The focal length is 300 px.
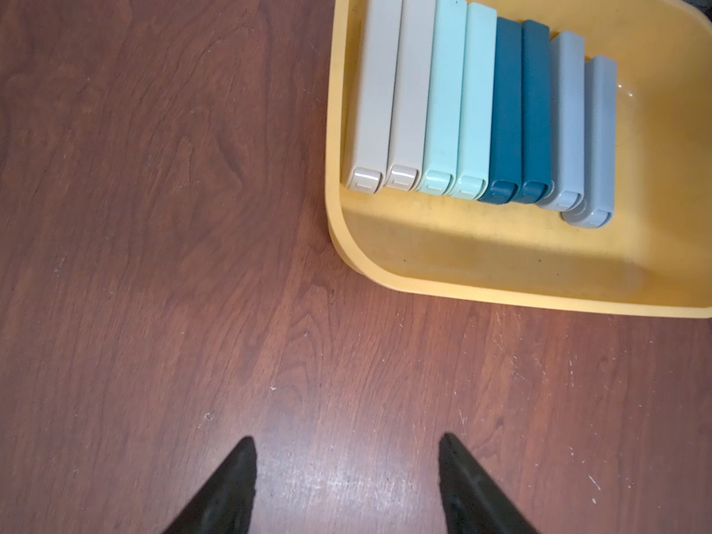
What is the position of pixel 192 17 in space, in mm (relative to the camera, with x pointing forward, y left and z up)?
(222, 122, 174)

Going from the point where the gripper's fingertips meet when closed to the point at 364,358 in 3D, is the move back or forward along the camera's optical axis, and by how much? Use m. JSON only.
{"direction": "forward", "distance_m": 0.140}

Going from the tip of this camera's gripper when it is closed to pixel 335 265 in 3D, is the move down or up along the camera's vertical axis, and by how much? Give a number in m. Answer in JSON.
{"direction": "up", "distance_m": 0.052}

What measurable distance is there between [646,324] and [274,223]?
1.260 feet

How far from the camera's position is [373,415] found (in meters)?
0.233

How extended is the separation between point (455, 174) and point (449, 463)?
0.193m

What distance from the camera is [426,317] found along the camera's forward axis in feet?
0.824

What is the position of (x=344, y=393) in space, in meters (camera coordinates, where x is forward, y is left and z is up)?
(0.228, 0.009, -0.091)

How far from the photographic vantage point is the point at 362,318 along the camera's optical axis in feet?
0.777

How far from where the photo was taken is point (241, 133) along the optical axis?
0.734ft

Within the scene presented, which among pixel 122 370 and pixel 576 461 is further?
pixel 576 461

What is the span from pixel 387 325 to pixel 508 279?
12.2cm

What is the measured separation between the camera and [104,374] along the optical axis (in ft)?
0.619

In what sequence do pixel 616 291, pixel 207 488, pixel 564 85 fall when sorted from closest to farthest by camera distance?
pixel 207 488, pixel 564 85, pixel 616 291

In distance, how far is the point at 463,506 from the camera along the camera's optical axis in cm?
7.3

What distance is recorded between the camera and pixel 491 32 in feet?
0.810

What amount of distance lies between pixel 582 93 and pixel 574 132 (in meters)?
0.036

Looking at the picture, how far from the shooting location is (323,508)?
0.217 meters

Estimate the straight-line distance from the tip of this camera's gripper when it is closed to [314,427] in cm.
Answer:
14.2

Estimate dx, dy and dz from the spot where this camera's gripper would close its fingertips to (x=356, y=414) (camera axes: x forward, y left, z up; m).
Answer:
(0.134, -0.001, -0.056)

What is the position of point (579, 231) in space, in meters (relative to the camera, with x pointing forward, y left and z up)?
(0.298, -0.221, 0.033)

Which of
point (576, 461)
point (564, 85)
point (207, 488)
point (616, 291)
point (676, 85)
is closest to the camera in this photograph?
point (207, 488)

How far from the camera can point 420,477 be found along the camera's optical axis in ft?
0.784

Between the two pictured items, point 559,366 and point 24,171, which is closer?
point 24,171

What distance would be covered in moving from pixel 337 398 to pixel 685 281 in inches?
13.83

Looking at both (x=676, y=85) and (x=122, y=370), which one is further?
(x=676, y=85)

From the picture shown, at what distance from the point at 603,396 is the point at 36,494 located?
44.9 cm
